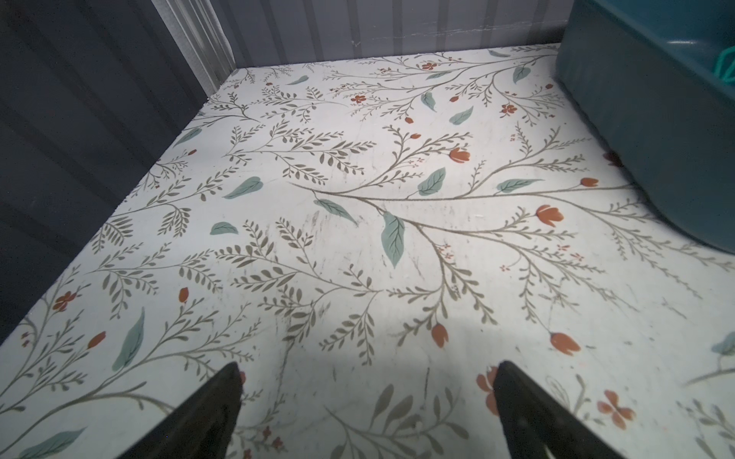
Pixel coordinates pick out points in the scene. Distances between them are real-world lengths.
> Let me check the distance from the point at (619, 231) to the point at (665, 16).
Roughly 22.6cm in a straight line.
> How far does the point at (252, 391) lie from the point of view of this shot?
Close to 12.6cm.
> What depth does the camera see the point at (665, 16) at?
Approximately 22.8cm.
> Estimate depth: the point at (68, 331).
Somewhere near 15.7cm.
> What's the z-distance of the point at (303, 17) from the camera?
I'd estimate 34.2cm.
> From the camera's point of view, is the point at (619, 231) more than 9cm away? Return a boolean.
true
